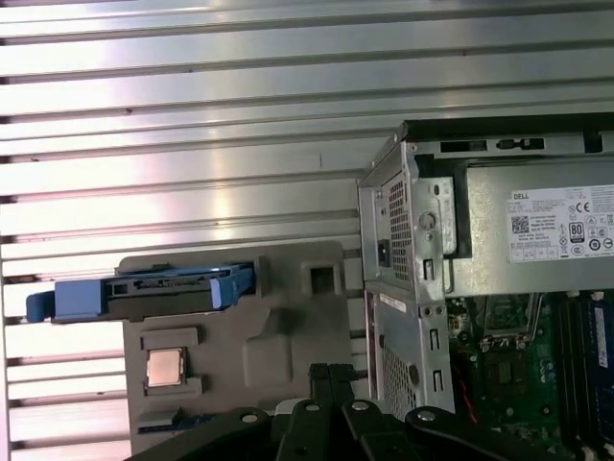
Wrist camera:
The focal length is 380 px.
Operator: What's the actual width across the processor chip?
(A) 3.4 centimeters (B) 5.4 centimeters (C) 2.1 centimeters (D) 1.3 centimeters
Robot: (A)
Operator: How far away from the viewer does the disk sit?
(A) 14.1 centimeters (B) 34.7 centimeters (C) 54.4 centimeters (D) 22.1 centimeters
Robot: (D)
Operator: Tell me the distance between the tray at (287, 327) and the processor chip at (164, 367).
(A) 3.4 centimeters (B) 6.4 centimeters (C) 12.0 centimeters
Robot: (C)
